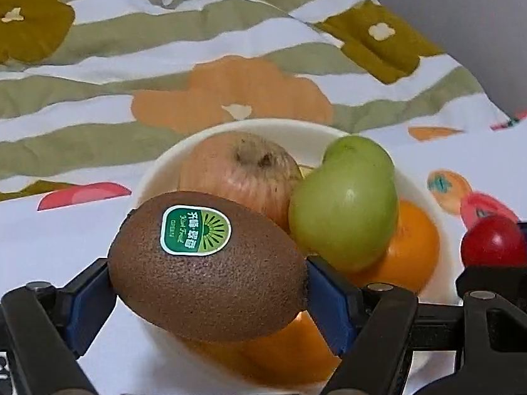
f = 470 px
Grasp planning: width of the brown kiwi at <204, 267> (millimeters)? 62 millimeters
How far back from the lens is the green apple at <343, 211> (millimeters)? 210 millimeters
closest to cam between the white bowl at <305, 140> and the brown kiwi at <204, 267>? the brown kiwi
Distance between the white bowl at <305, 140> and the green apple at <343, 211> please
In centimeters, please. 12.5 centimeters
